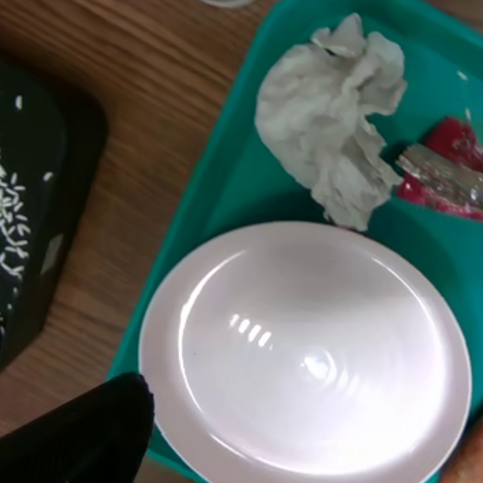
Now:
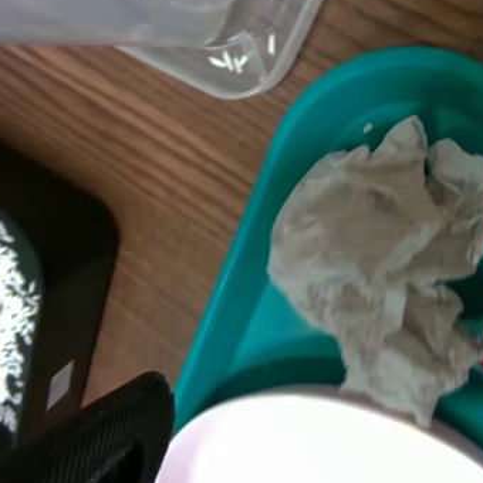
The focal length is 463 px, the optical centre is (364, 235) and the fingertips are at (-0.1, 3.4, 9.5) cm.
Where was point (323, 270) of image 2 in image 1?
[302, 104]
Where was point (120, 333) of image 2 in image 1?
[101, 215]
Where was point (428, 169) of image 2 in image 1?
[364, 49]
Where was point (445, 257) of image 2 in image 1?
[377, 101]
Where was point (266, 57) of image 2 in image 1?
out of view
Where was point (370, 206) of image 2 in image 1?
[329, 67]
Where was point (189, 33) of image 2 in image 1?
out of view
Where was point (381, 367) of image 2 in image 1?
[338, 172]
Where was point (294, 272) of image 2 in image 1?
[279, 112]
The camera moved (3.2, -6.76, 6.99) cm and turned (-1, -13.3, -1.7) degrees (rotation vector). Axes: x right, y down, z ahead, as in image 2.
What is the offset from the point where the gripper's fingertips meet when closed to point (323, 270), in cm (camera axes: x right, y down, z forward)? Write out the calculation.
Match in image 1: (302, 104)
Lens distortion: small
Corrected for the turn = (302, 104) rotated by (1, 13.3, 1.7) degrees = (414, 95)
Disparity in y = 95 - 270 = -175 px
Pixels from centre = 95 - 235 = -140 px
Depth = (focal length * move down - pixels from centre * move ahead) / disparity = (463 * (-6.76) - (-140) * 6.99) / (-175) = (-3129.88 - (-978.6)) / (-175) = -2151.28 / (-175) = 12.3 cm
Right of the camera = (x - centre x) * depth / focal length = (323 - 364) * 12.3 / 463 = -1.1 cm
Down from the camera = (y - centre y) * depth / focal length = (270 - 235) * 12.3 / 463 = 0.9 cm
From the fingertips = (right, down, depth) - fingertips = (-1.1, 0.9, 12.3) - (-0.1, 3.4, 9.5) = (-1.0, -2.5, 2.8) cm
Is that point where the fingertips would close? no
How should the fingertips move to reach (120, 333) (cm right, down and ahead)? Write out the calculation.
Match in image 1: (101, 215)
Lens distortion: small
Corrected for the turn = (101, 215) rotated by (1, 13.3, 1.7) degrees = (229, 204)
Disparity in y = 204 - 333 = -129 px
Pixels from centre = 204 - 235 = -31 px
Depth = (focal length * move down - pixels from centre * move ahead) / disparity = (463 * (-6.76) - (-31) * 6.99) / (-129) = (-3129.88 - (-216.69)) / (-129) = -2913.19 / (-129) = 22.6 cm
Right of the camera ≈ -12.1 cm
Down from the camera ≈ 4.8 cm
From the fingertips = (right, down, depth) - fingertips = (-12.1, 4.8, 22.6) - (-0.1, 3.4, 9.5) = (-12.0, 1.4, 13.1) cm
Is that point where the fingertips would close? no
